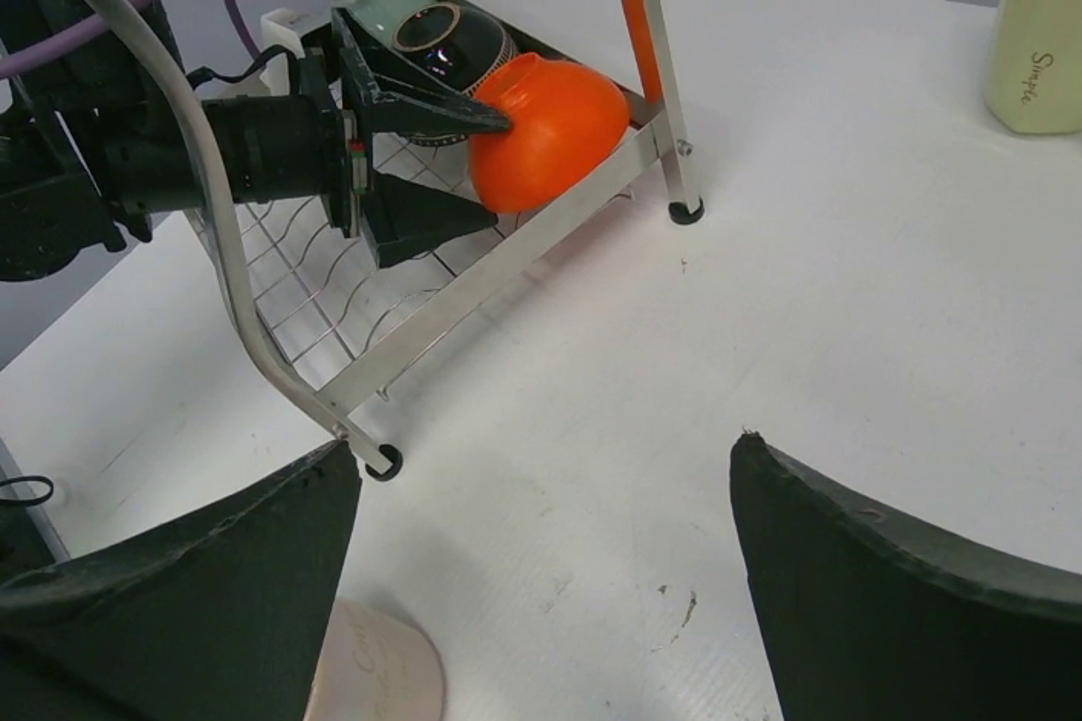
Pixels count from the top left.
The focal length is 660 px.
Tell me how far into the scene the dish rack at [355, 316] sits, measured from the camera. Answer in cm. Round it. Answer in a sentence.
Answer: The dish rack at [355, 316] lies at roughly 49 cm from the camera.
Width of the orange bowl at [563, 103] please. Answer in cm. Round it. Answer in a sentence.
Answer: A grasp on the orange bowl at [563, 103] requires a jaw opening of about 10 cm.
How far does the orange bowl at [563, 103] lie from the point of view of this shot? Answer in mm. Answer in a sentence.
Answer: The orange bowl at [563, 103] lies at roughly 383 mm from the camera.
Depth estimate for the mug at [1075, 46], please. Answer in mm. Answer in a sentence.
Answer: From the viewpoint of this photo, the mug at [1075, 46] is 337 mm away.
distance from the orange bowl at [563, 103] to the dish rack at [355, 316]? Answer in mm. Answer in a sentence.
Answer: Measured point to point, the orange bowl at [563, 103] and the dish rack at [355, 316] are 222 mm apart.
